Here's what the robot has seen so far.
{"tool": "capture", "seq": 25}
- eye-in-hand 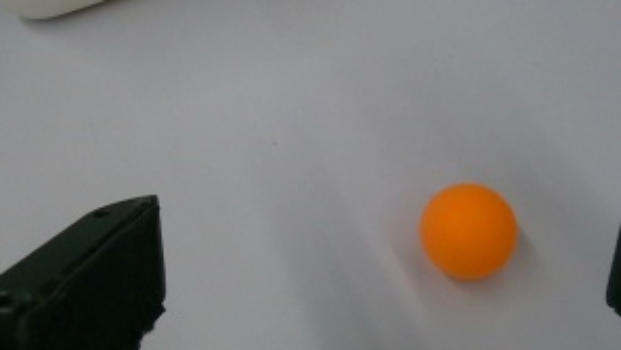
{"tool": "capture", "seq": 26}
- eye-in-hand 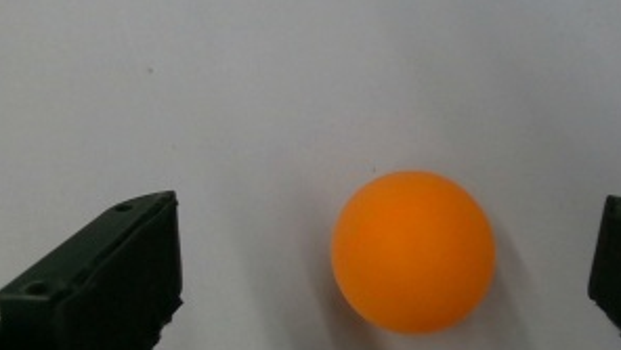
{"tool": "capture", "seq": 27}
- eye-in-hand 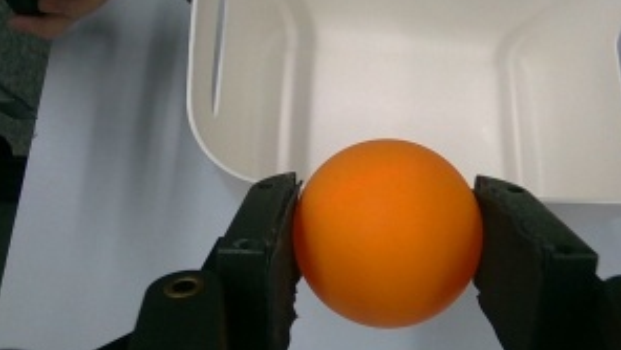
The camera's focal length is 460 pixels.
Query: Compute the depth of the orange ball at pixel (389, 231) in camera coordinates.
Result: 8.0 cm
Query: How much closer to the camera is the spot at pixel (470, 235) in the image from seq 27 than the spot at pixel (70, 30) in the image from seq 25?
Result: 22.1 cm
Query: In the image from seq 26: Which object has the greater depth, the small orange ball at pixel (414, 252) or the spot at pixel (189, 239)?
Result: The spot at pixel (189, 239)
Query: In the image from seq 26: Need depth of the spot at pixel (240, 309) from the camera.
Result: 13.4 cm
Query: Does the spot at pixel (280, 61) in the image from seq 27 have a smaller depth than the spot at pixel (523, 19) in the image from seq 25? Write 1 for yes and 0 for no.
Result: 0
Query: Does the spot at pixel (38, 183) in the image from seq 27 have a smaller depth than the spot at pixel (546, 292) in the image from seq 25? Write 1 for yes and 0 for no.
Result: 0
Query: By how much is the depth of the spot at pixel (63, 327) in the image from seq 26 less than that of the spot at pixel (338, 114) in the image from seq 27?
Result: 29.8 cm
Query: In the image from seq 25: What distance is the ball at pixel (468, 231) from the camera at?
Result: 17.7 cm
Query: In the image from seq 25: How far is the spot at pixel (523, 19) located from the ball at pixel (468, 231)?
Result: 16.4 cm
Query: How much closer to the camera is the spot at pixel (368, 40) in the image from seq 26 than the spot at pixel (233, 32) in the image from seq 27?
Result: 12.9 cm
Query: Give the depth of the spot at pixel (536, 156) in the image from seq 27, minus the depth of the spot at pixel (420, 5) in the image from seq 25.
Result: 6.4 cm
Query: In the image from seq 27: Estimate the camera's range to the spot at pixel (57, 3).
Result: 28.5 cm
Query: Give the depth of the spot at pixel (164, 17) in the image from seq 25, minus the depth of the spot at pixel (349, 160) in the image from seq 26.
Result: 15.8 cm
